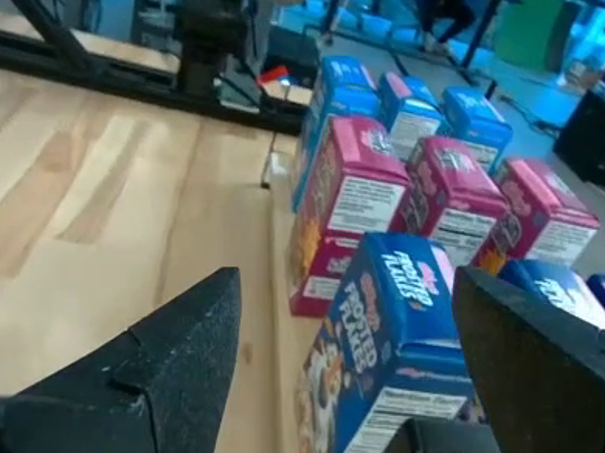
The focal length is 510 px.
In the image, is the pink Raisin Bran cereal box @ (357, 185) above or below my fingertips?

Above

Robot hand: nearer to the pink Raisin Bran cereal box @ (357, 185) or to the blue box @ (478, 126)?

The pink Raisin Bran cereal box

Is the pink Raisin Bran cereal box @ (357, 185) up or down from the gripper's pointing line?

Down

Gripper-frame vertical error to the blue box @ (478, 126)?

Down by 3.1 cm

